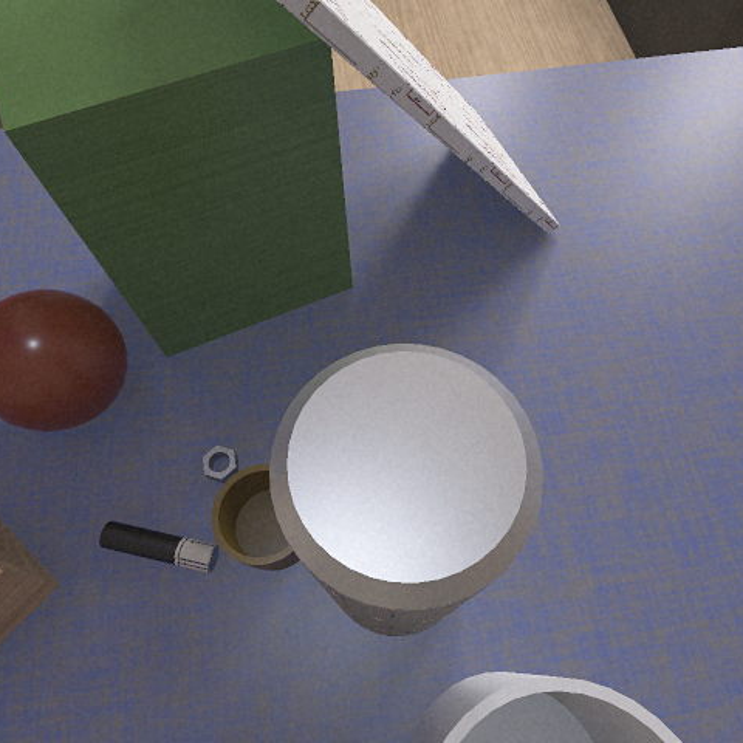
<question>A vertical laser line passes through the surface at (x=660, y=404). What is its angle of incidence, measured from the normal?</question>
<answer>0°</answer>
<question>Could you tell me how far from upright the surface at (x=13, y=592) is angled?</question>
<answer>0°</answer>
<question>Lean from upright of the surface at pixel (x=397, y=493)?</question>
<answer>90°</answer>
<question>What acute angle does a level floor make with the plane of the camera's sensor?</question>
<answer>26°</answer>
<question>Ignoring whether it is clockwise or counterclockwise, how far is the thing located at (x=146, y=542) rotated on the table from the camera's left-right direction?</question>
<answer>13°</answer>
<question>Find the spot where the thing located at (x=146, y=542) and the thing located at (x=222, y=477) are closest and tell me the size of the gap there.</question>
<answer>2.5 centimeters</answer>
